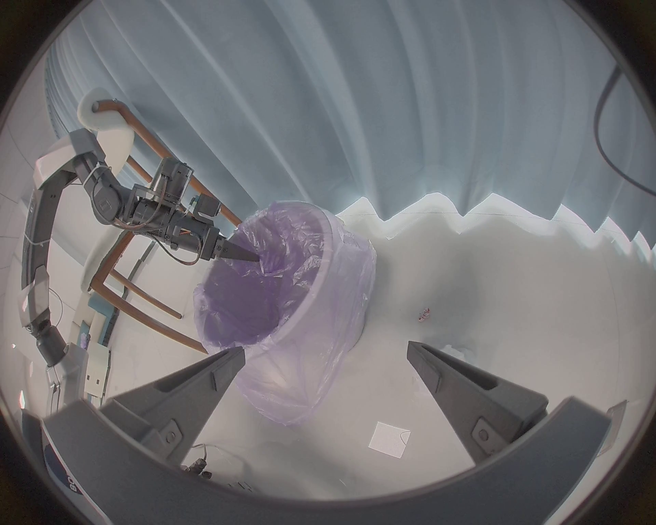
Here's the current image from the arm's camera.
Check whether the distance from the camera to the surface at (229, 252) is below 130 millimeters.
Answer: No
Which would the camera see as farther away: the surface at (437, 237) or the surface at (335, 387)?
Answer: The surface at (437, 237)
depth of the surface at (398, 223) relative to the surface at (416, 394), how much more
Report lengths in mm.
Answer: 229 millimeters
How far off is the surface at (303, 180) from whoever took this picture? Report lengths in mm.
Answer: 445 millimeters
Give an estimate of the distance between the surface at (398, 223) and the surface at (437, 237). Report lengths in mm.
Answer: 114 millimeters
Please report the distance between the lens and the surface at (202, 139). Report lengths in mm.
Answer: 364 millimeters
